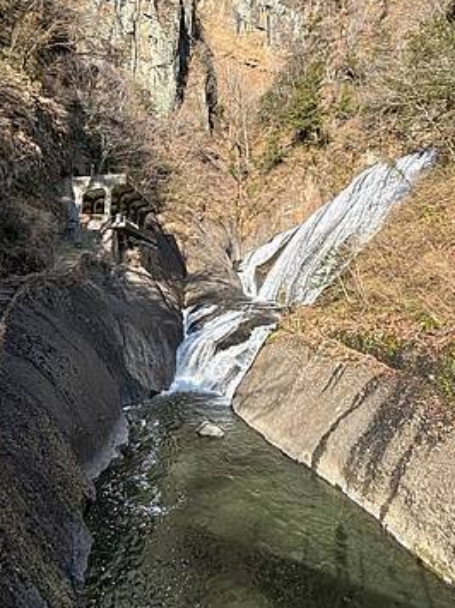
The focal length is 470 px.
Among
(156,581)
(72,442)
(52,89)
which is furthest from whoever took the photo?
(52,89)

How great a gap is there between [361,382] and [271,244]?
17.7m

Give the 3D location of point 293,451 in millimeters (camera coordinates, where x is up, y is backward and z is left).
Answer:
(-2786, -9903, -1301)

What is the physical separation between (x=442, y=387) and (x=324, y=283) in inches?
298

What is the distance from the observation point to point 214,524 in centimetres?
768

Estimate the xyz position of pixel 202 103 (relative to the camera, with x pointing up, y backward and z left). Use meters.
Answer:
(18.37, -40.54, 2.29)

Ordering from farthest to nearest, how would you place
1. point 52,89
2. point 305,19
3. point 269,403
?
point 305,19
point 52,89
point 269,403

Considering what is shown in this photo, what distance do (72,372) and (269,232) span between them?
21011mm

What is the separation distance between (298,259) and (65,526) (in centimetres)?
1468

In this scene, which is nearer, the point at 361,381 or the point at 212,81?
the point at 361,381

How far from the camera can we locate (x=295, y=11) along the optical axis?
45.0 metres

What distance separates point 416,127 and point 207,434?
12.9 metres

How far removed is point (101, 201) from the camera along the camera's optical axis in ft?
60.6

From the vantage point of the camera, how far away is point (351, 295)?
39.7 feet

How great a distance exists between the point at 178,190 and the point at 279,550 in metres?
27.4

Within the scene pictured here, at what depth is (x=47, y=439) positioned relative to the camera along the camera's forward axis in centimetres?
723

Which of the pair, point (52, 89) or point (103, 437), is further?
point (52, 89)

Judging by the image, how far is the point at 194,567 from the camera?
678cm

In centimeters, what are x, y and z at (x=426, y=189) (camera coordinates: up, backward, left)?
(346, -1356, -593)

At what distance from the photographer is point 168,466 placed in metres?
9.45

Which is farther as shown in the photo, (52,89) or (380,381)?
(52,89)

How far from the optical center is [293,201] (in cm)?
2734

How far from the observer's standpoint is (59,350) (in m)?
9.23
